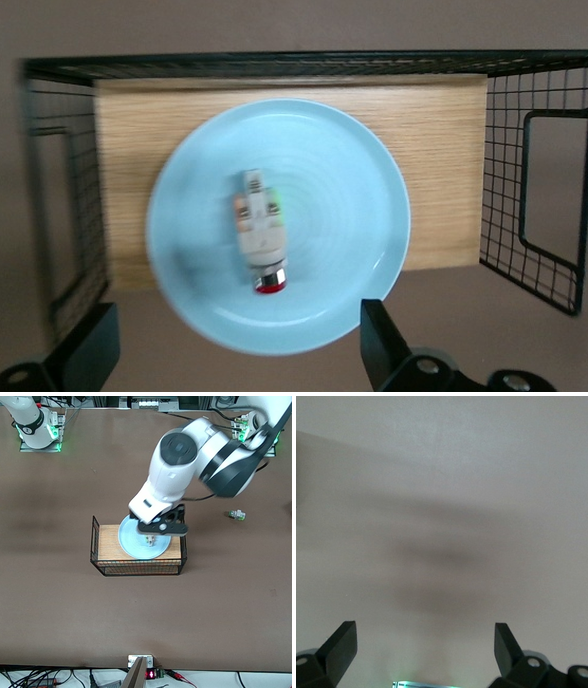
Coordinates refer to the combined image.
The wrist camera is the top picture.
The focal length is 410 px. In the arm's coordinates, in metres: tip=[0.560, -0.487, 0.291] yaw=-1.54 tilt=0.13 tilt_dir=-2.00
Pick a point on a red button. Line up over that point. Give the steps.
Red button: pixel (264, 240)
Where the gripper would land: (232, 218)
Gap right in the image: about 0.020 m
Gap up in the image: about -0.009 m
Image right, in the arm's axes = (cos(yaw), sin(yaw)) = (cos(-1.54), sin(-1.54)) = (0.031, -1.000)
Image up, in the arm's axes = (-sin(yaw), cos(yaw)) = (1.000, 0.031)
Move = gap right * image right + gap up * image up = 0.020 * (0.031, -1.000) + (-0.009) * (1.000, 0.031) = (-0.008, -0.020) m
New position = tip + move = (0.560, -0.487) + (-0.008, -0.020) = (0.552, -0.507) m
Distance to move = sqrt((-0.008)^2 + (-0.020)^2) = 0.022 m
Lined up before moving (within 0.02 m)? 0.022 >= 0.02, so no
